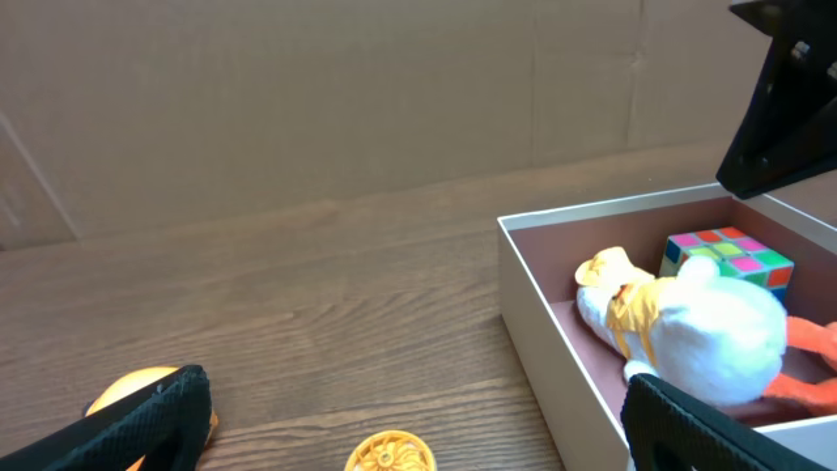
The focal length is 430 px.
pointing at the yellow disc located at [394, 450]: required horizontal and vertical move
A) left by 0.014 metres, then down by 0.141 metres
B) left by 0.014 metres, then up by 0.141 metres
A) left by 0.014 metres, then down by 0.141 metres
How far is the white toy from me, looking through this camera?
A) 1.074 metres
B) 0.234 metres
C) 0.109 metres
D) 0.501 metres
B) 0.234 metres
Determine if the end effector, advanced 0.11 metres along its pointing direction, would still be short of the multicoloured puzzle cube.
A) Yes
B) No
A) Yes
Should the hand be moved left or right to match up with the multicoloured puzzle cube?
A) right
B) left
A) right
To get my fingers lined up with the white toy, which way and how far do I move sideways?
A) right by 0.153 metres
B) left by 0.153 metres
A) right by 0.153 metres
